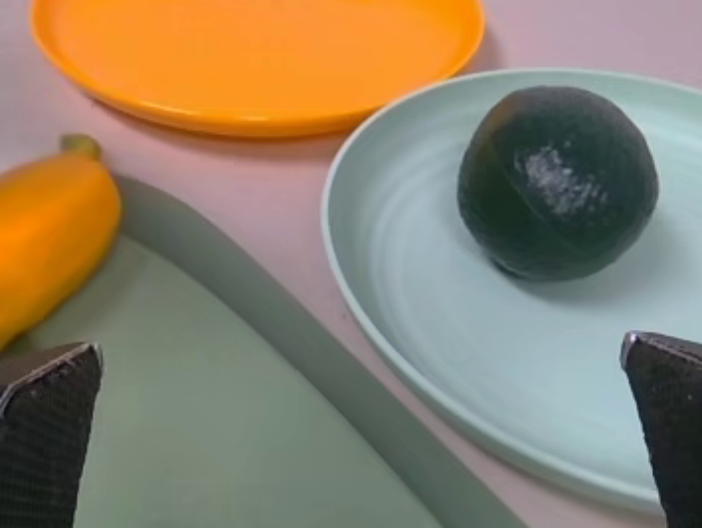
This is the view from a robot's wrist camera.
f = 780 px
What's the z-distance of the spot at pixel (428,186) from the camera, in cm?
27.5 cm
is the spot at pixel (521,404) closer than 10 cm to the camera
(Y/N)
N
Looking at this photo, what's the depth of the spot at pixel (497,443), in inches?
7.5 in
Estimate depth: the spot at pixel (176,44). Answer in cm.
35.4 cm
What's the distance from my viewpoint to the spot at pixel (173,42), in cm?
35.4 cm
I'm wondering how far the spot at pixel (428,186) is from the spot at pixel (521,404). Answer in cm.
9.3 cm
